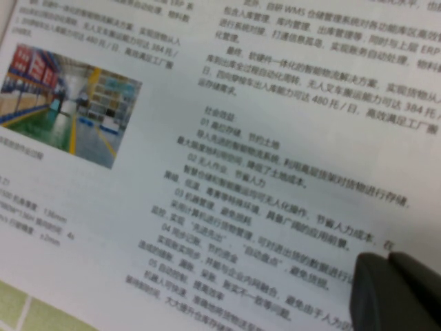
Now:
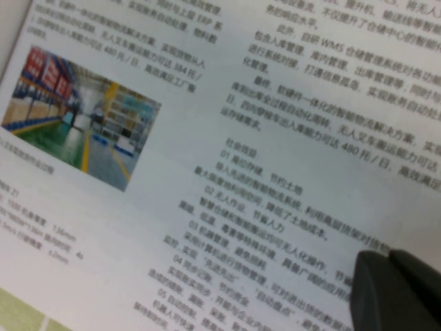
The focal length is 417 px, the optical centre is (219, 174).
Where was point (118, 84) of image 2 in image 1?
[101, 68]
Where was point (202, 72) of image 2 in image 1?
[178, 49]
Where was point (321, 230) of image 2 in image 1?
[300, 179]
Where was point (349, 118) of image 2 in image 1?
[316, 73]
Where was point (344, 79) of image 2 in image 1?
[308, 39]
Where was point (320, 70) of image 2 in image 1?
[286, 34]
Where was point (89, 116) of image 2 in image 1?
[75, 101]
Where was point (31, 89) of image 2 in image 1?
[18, 83]
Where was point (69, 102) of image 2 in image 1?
[56, 90]
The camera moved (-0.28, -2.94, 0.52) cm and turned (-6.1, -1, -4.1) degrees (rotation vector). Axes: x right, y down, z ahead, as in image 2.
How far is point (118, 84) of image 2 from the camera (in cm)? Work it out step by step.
Same point in image 1: (101, 68)
Lens distortion: small
Without the rotation = (101, 68) rotated by (6.1, 1, 4.1) degrees = (115, 12)
Parallax in y = 12 - 84 = -72 px
Pixels from centre = 12 - 174 = -162 px
Depth = (focal length · move down - pixels from centre · move ahead) / parallax = (417 · (-2.94) - (-162) · 0.52) / (-72) = (-1225.98 - (-84.24)) / (-72) = -1141.74 / (-72) = 15.9 cm
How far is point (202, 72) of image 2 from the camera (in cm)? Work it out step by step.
Same point in image 1: (178, 49)
Lens distortion: small
Without the rotation = (178, 49) rotated by (6.1, 1, 4.1) degrees = (195, -3)
Parallax in y = -3 - 72 = -75 px
Pixels from centre = -3 - 174 = -177 px
Depth = (focal length · move down - pixels from centre · move ahead) / parallax = (417 · (-2.94) - (-177) · 0.52) / (-75) = (-1225.98 - (-92.04)) / (-75) = -1133.94 / (-75) = 15.1 cm
